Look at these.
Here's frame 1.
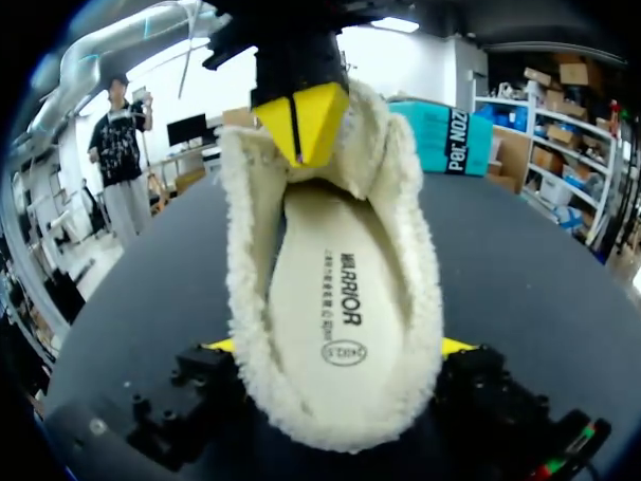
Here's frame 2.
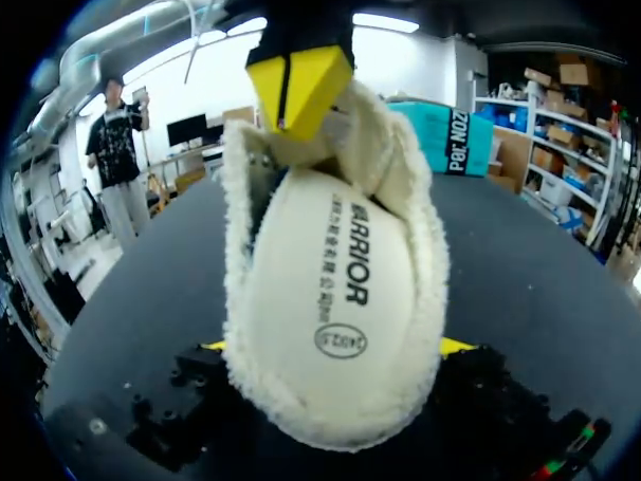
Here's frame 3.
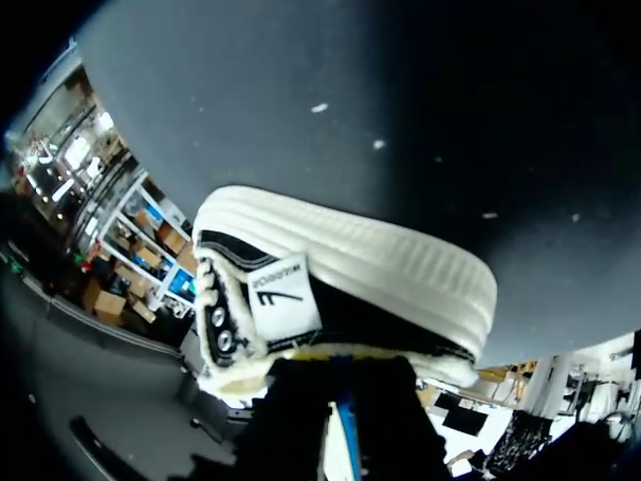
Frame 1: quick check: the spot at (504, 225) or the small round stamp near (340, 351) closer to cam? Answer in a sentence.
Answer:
Comparing the spot at (504, 225) with the small round stamp near (340, 351), the nearer to the camera is the small round stamp near (340, 351).
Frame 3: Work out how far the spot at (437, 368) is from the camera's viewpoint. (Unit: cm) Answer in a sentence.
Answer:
From where the picture was taken, the spot at (437, 368) is about 6.7 cm away.
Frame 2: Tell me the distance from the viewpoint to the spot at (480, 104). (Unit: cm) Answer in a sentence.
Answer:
The spot at (480, 104) lies at roughly 228.2 cm from the camera.
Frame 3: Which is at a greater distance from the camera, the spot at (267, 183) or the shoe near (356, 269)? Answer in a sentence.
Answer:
Seen from the camera, of the spot at (267, 183) and the shoe near (356, 269) the further one is the spot at (267, 183).
